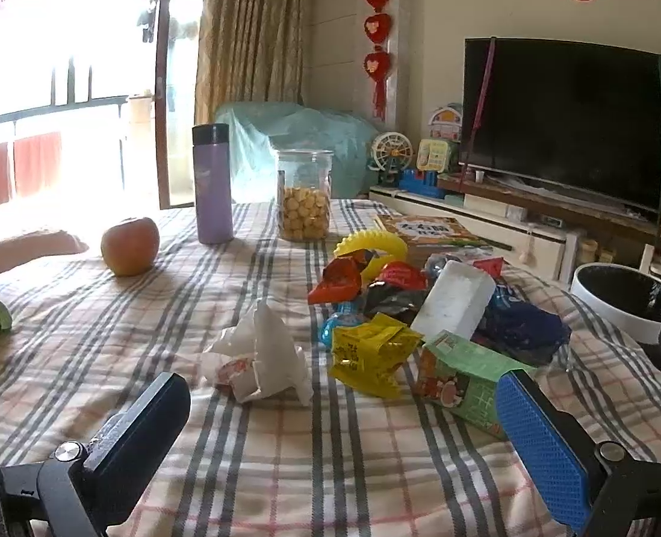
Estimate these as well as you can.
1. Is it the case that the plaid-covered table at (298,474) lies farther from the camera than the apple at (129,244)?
no
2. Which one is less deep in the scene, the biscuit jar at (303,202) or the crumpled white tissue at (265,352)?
the crumpled white tissue
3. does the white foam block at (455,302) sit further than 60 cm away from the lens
no
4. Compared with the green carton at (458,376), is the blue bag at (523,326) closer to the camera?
no
